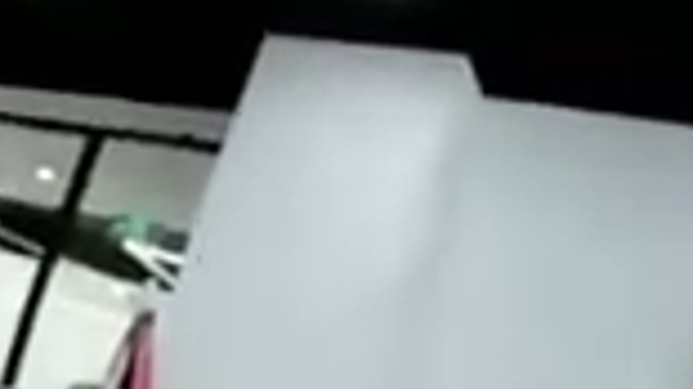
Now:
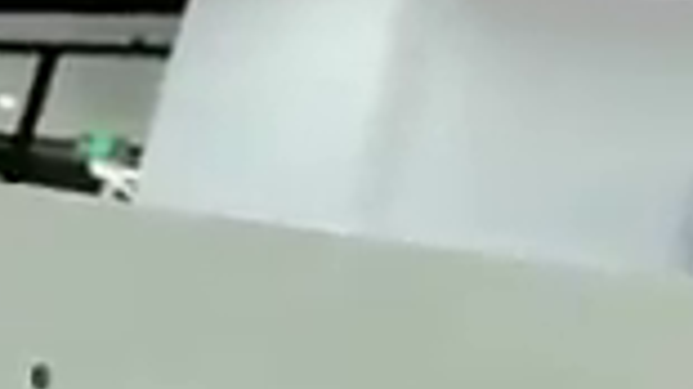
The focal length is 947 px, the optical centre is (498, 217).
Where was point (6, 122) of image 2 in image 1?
[49, 196]
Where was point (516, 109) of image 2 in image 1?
[552, 237]
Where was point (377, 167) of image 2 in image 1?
[415, 286]
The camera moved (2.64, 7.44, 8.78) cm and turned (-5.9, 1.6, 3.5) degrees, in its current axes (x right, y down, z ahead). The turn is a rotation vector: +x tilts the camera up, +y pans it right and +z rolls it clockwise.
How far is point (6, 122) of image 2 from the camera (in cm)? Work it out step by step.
Same point in image 1: (49, 196)
Lens distortion: too large to triangulate
Depth ≈ 366.6 cm
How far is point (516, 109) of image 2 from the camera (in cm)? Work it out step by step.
Same point in image 1: (552, 237)
Lens distortion: small
With the camera's turn undone = (552, 237) rotated by (5.9, -1.6, -3.5) degrees = (524, 137)
Disparity in y = 137 − 109 = 28 px
Pixels from centre = 137 − 217 = -80 px
Depth = (focal length × move down − pixels from centre × move ahead) ÷ disparity = (947 × 7.44 − (-80) × 8.78) ÷ 28 = (7045.68 − (-702.4)) ÷ 28 = 7748.08 ÷ 28 = 276.7 cm
